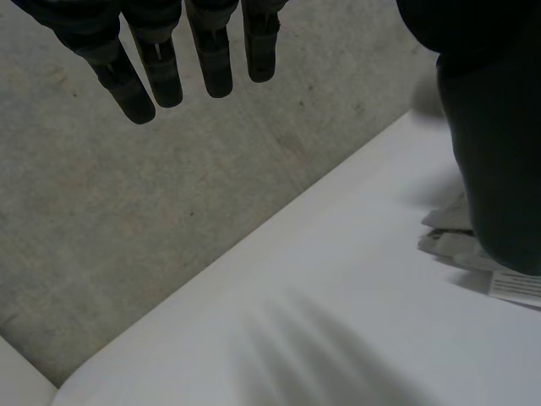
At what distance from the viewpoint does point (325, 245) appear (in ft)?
1.367

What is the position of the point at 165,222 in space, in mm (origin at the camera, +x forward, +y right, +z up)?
(610, -195, -30)

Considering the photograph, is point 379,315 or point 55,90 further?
point 55,90

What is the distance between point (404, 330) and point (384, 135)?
55.1 cm

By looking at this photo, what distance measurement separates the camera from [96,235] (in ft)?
1.886

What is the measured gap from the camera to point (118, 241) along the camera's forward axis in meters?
0.587

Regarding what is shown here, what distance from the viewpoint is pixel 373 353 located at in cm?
23.1

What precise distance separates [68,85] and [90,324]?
41.1 cm

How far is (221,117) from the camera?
2.059 feet

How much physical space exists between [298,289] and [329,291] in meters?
0.046

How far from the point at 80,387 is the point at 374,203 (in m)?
0.510

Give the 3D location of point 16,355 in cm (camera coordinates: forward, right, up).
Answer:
(52.5, -40.6, -23.9)

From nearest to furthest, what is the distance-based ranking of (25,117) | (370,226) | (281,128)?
(370,226) < (25,117) < (281,128)

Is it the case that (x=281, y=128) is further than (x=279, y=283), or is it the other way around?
(x=281, y=128)

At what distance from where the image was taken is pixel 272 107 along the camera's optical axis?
0.660 metres

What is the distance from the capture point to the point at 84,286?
22.63 inches

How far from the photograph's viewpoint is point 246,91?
63.9 cm

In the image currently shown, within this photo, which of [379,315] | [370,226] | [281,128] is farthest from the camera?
[281,128]

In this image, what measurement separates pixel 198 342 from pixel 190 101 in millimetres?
419

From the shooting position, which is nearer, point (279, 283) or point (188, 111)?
point (279, 283)

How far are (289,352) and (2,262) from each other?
0.516 metres

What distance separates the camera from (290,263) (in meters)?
0.433

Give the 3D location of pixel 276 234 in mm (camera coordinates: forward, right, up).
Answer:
(560, 9, -49)
